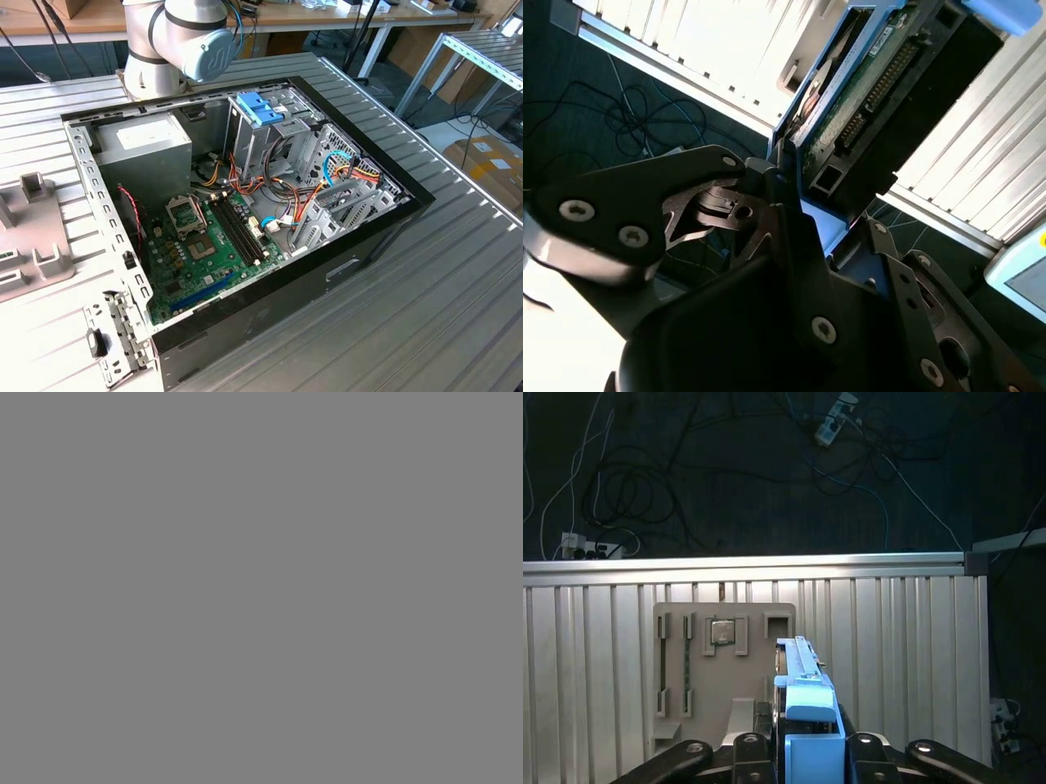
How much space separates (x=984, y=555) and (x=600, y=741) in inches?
25.64

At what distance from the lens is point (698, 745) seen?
10.2 cm

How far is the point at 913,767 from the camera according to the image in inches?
4.05

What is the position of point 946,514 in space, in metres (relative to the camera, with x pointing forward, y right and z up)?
(1.382, 0.699, 0.337)

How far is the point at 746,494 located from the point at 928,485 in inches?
30.49

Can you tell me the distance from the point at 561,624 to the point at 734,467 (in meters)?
1.023

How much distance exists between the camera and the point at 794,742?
0.108 meters

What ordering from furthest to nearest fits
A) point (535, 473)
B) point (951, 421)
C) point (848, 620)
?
point (951, 421) > point (535, 473) > point (848, 620)

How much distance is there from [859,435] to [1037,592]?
104.4 cm

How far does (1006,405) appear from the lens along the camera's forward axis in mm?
1390

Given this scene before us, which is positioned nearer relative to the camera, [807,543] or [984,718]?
[984,718]

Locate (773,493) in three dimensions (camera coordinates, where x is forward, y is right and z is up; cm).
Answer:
(133.3, -4.6, 41.1)

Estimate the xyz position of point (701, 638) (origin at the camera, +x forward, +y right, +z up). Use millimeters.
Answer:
(467, -121, -68)

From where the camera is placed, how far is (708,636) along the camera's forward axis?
1.528 ft

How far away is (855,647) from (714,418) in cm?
120.5

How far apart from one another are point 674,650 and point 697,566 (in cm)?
12.8

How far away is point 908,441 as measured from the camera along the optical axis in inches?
53.82

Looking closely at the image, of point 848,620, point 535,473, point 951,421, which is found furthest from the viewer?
point 951,421

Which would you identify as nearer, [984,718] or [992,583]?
[984,718]

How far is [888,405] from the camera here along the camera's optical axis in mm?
1356

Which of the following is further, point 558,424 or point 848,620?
point 558,424

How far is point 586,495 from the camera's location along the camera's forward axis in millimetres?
1294

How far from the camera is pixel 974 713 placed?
511 mm
